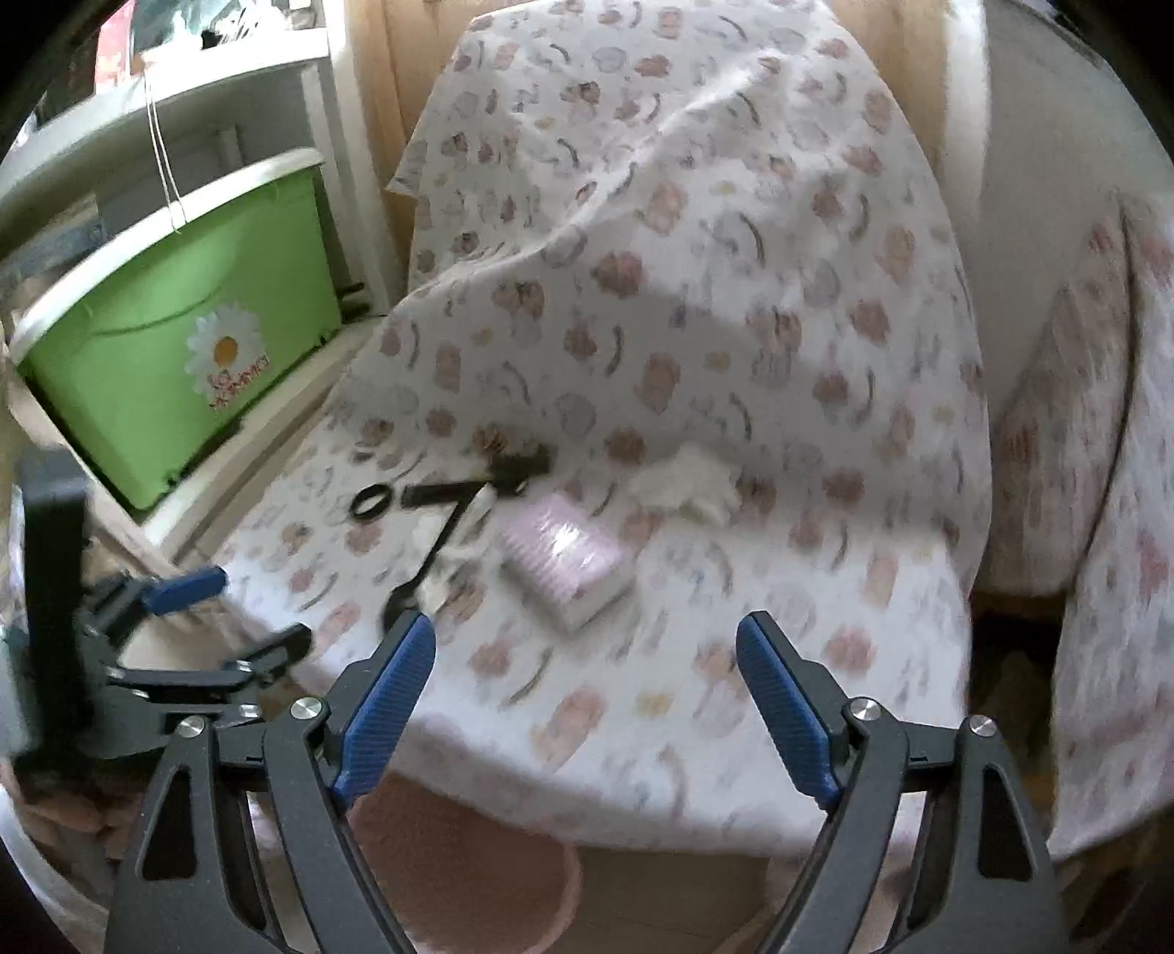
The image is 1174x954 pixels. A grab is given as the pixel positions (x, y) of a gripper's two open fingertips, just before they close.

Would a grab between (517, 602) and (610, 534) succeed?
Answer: Yes

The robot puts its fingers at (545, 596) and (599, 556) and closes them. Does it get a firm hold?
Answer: No

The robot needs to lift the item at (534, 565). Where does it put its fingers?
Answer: [[507, 611], [632, 542]]

